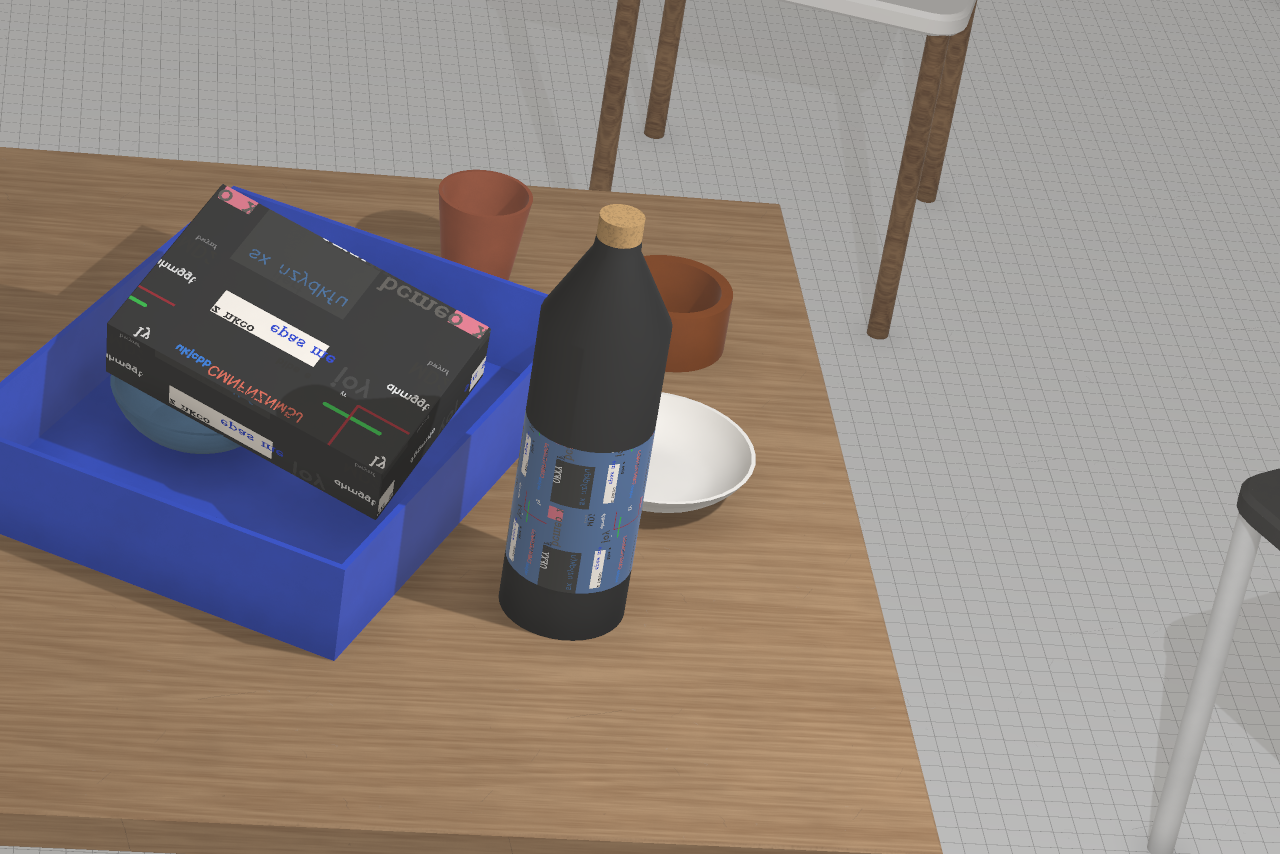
Query: Please tell me the depth of the bottle seen at [587, 439] as seen from the camera. [cm]
Result: ~248 centimetres
Query: How far back from the lens is the cup seen at [483, 219]? [cm]
Result: ~287 centimetres
Query: How far away does the spot at [515, 211] sit from the point where this was shot? [cm]
Result: ~293 centimetres
Query: The spot at [507, 223] or the spot at [221, 4], farther from camera?
Result: The spot at [221, 4]
Query: how far is the spot at [297, 356] from the bottle seen at [587, 439] in real life
[cm]
Result: ~26 centimetres
Query: Any idea how far the cup seen at [483, 219] is from the box seen at [297, 350]? [cm]
Result: ~30 centimetres
Query: Report the depth value at the box seen at [297, 350]. [cm]
Result: ~262 centimetres
